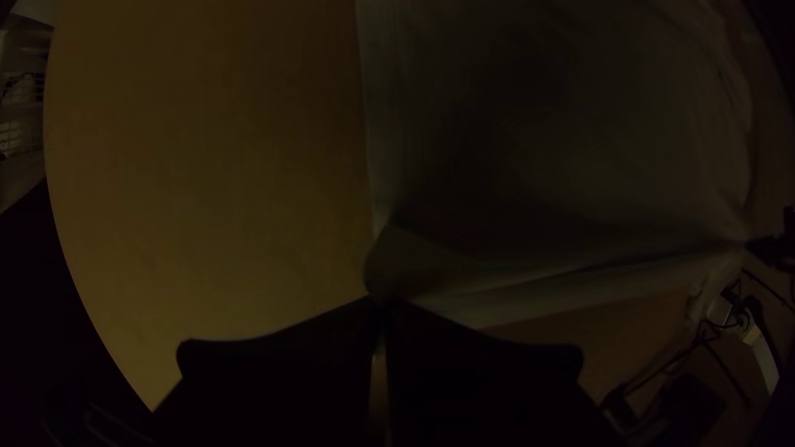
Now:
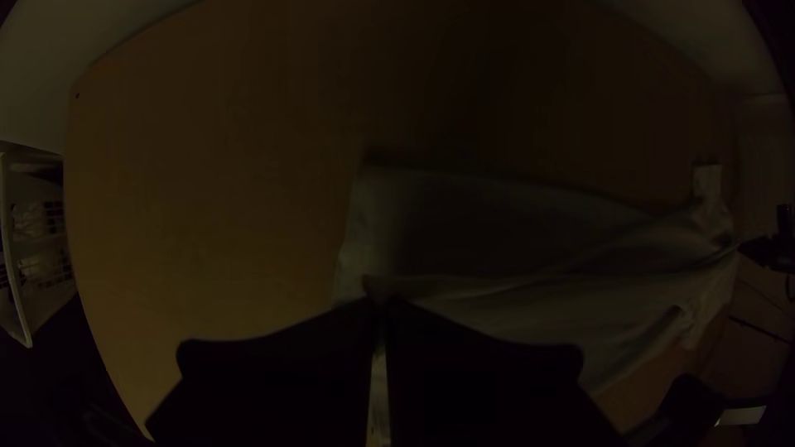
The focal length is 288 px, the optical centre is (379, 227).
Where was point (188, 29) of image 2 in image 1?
out of view
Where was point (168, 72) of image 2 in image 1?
out of view
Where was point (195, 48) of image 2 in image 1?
out of view
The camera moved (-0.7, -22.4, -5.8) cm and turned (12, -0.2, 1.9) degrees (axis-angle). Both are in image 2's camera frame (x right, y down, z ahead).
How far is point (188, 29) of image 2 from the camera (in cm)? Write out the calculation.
In image 1: out of view, so can't triangulate
Estimated depth: about 15.2 cm
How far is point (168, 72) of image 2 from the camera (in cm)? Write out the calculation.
In image 1: out of view, so can't triangulate
Estimated depth: about 15.6 cm
